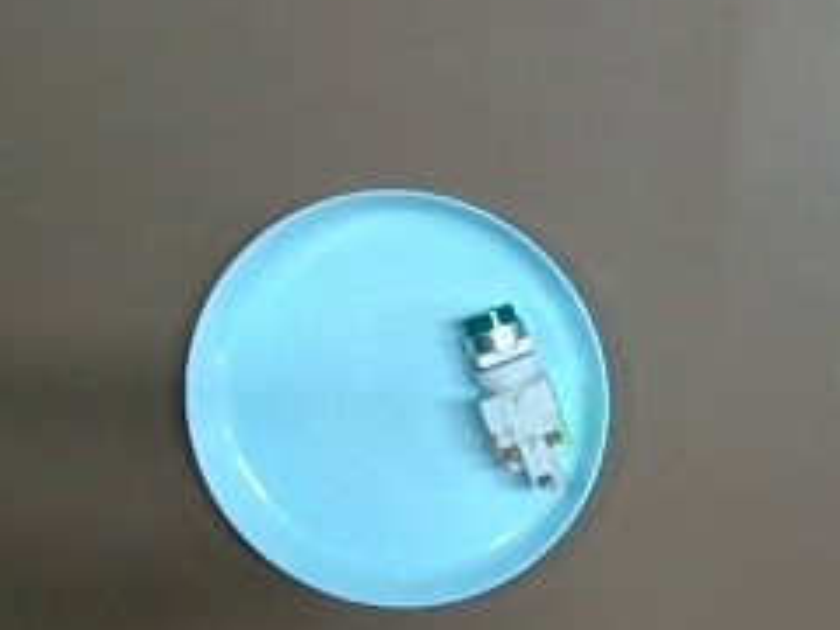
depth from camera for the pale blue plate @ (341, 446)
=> About 60.5 cm
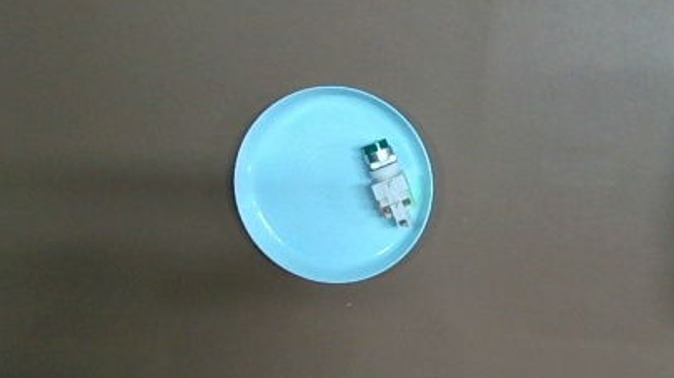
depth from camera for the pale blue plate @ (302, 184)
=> About 60.7 cm
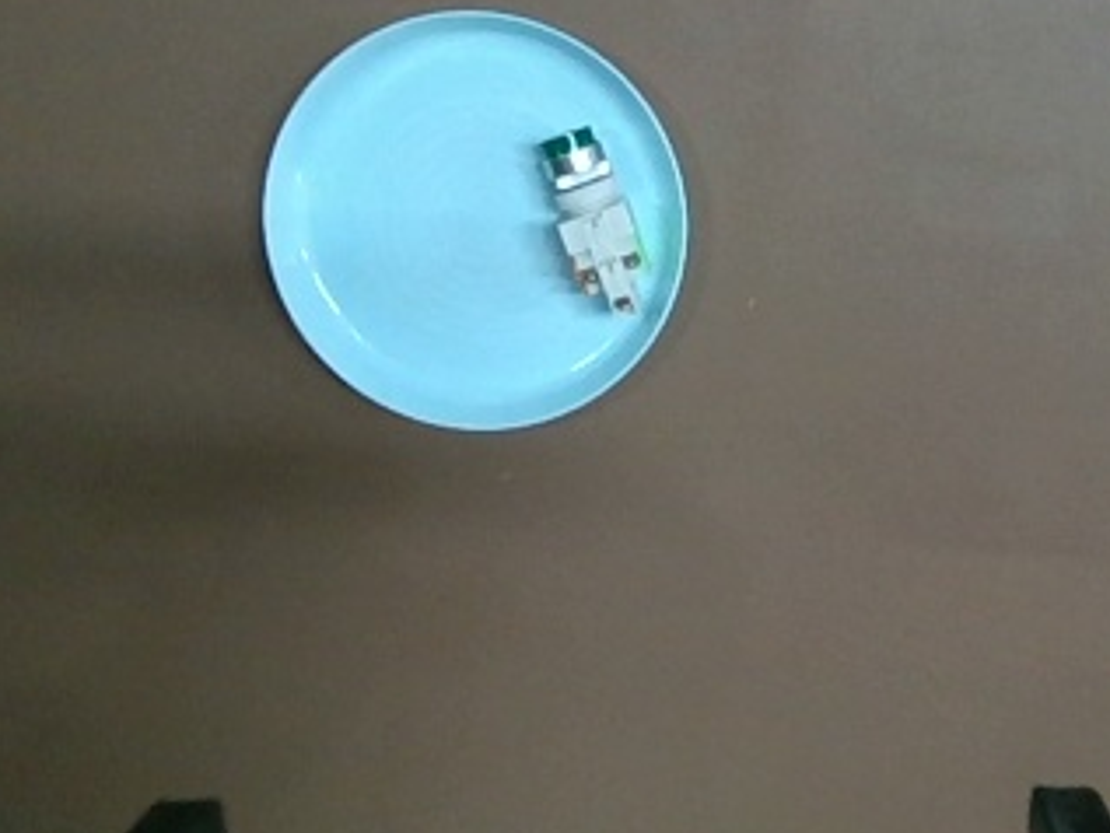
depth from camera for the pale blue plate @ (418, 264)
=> About 60.5 cm
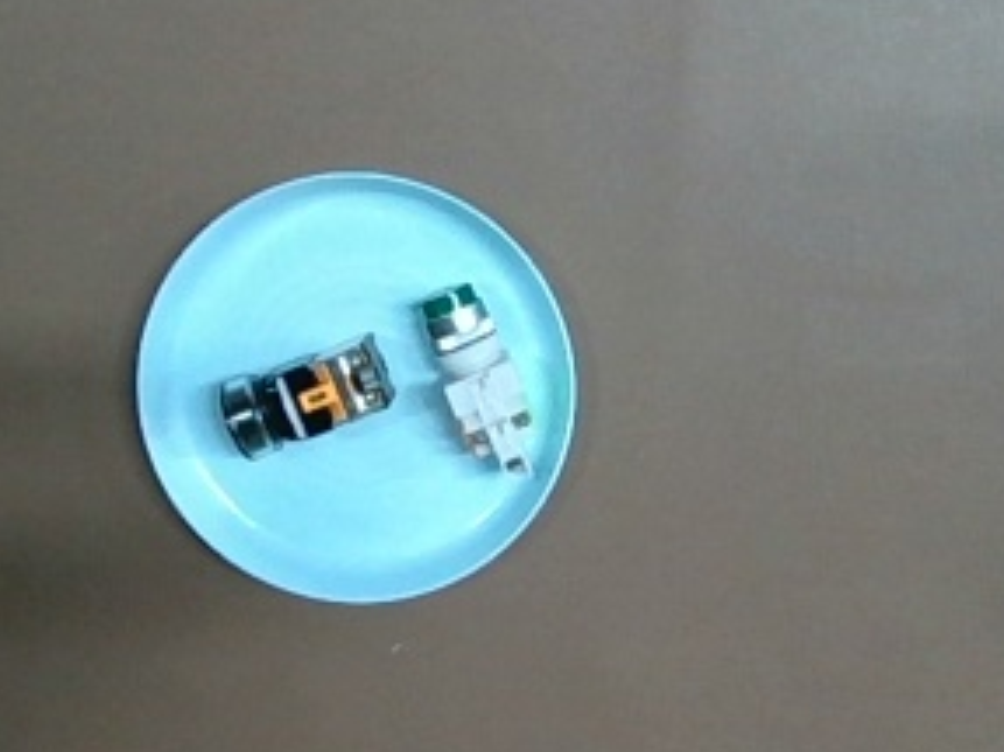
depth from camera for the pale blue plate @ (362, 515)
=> About 59.1 cm
